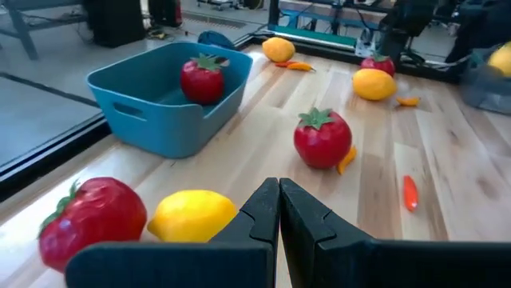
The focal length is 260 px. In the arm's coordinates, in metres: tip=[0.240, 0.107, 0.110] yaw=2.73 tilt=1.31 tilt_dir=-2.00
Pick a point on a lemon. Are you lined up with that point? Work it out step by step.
Lemon: at (192, 215)
Spot straight below the gripper: below the image
Offset right in the image: about -0.055 m
Offset up in the image: about 0.051 m
Image right, in the arm's axes = (cos(yaw), sin(yaw)) = (cos(2.73), sin(2.73)) = (-0.916, 0.400)
Image up, in the arm's axes = (-sin(yaw), cos(yaw)) = (-0.400, -0.916)
Move = offset right * image right + offset up * image up = -0.055 * (-0.916, 0.400) + 0.051 * (-0.400, -0.916) = (0.030, -0.069) m
Target = tip + move = (0.240, 0.107) + (0.030, -0.069) = (0.270, 0.038) m
Length of the move = sqrt(0.030^2 + (-0.069)^2) = 0.075 m
Lined up (within 0.02 m)? 0.075 >= 0.02, so no
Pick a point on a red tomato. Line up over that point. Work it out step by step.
Red tomato: at (88, 220)
Spot straight below the gripper: below the image
Offset right in the image: about -0.115 m
Offset up in the image: about 0.029 m
Image right, in the arm's axes = (cos(yaw), sin(yaw)) = (cos(2.73), sin(2.73)) = (-0.916, 0.400)
Image up, in the arm's axes = (-sin(yaw), cos(yaw)) = (-0.400, -0.916)
Move = offset right * image right + offset up * image up = -0.115 * (-0.916, 0.400) + 0.029 * (-0.400, -0.916) = (0.094, -0.073) m
Target = tip + move = (0.240, 0.107) + (0.094, -0.073) = (0.334, 0.034) m
Length of the move = sqrt(0.094^2 + (-0.073)^2) = 0.119 m
Lined up already (within 0.02 m)? 0.119 >= 0.02, so no
